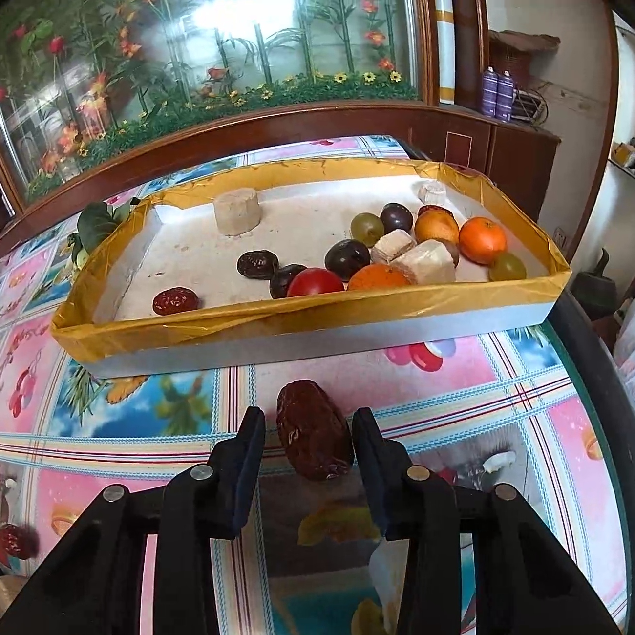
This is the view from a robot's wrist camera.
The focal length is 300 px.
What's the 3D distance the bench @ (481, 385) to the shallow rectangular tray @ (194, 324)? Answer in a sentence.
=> The vector from the bench @ (481, 385) to the shallow rectangular tray @ (194, 324) has a length of 14 cm.
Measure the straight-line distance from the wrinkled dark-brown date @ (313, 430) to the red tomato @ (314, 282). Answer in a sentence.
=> A string stretched from the wrinkled dark-brown date @ (313, 430) to the red tomato @ (314, 282) would measure 7 cm.
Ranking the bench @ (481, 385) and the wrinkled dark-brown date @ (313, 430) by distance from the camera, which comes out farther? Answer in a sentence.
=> Out of the bench @ (481, 385) and the wrinkled dark-brown date @ (313, 430), the one further from the camera is the bench.
